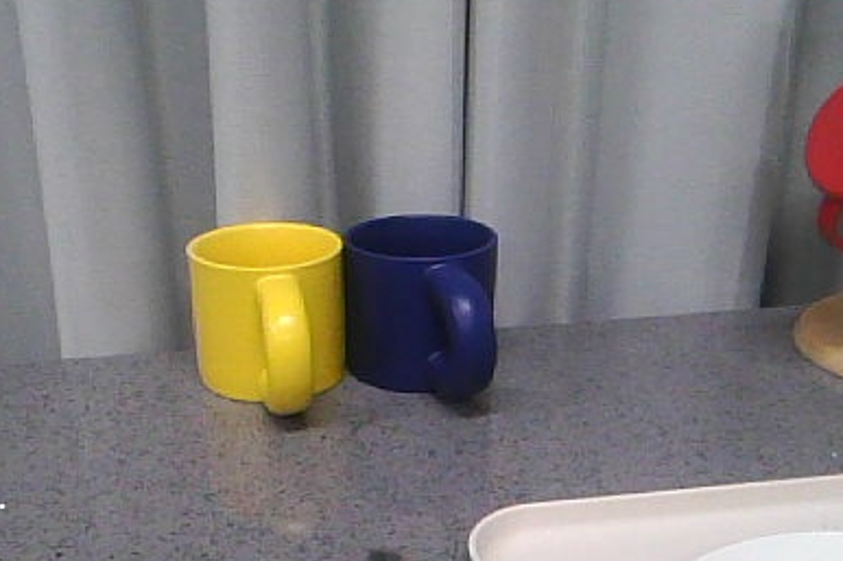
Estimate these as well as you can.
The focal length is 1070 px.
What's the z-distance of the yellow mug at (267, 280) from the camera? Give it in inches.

roughly 22.3 in

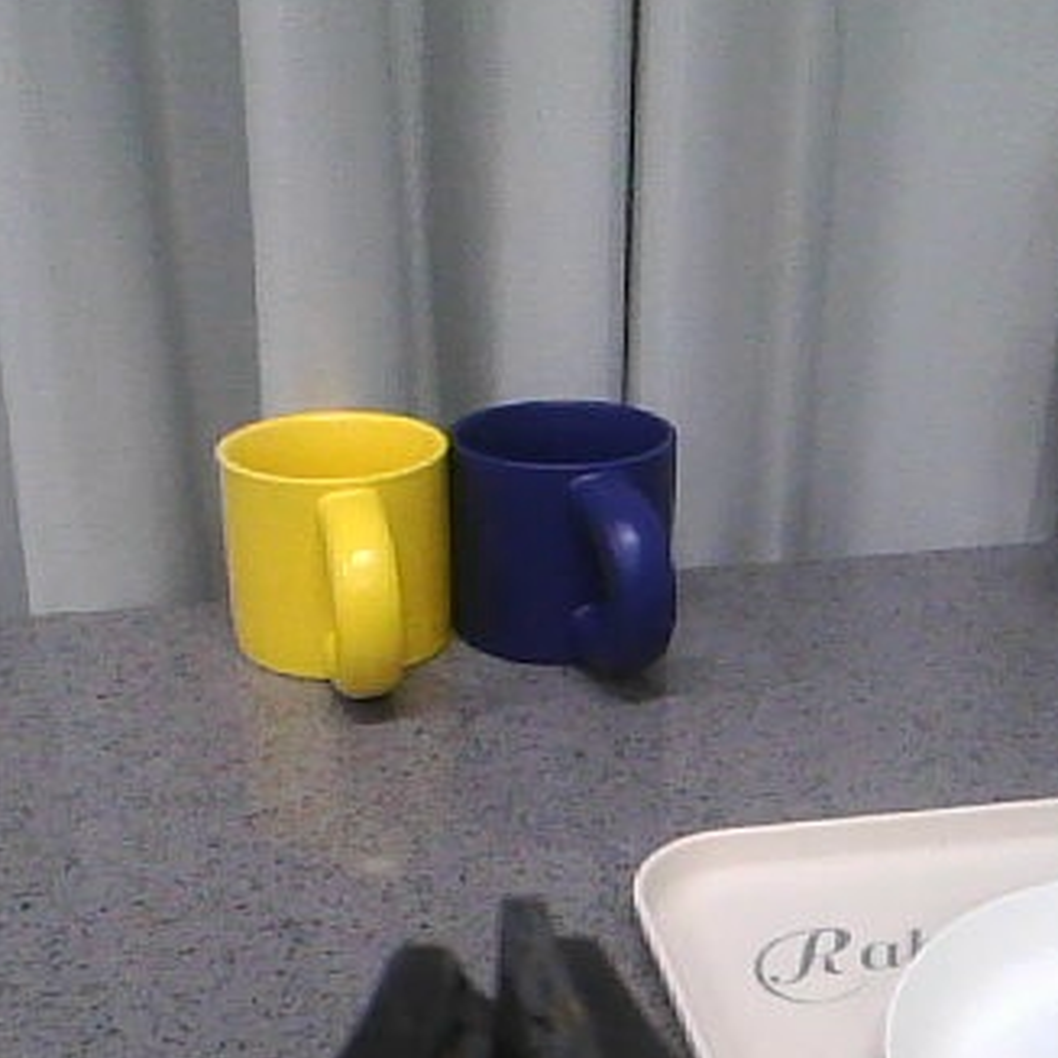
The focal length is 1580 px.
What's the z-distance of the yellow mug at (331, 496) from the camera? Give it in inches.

roughly 22.3 in

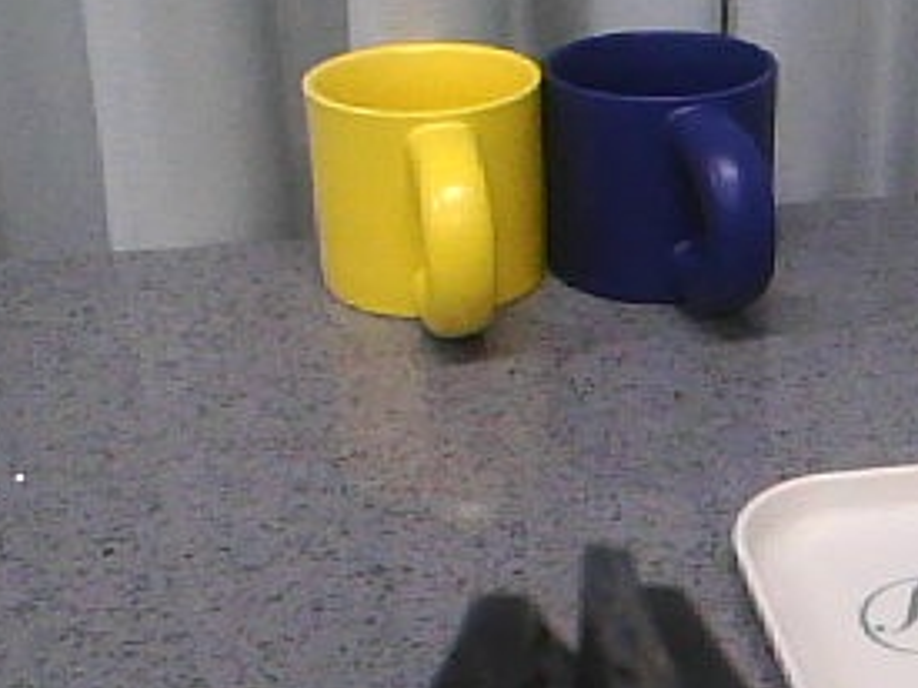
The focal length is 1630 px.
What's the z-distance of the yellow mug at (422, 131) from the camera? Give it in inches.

roughly 22.3 in

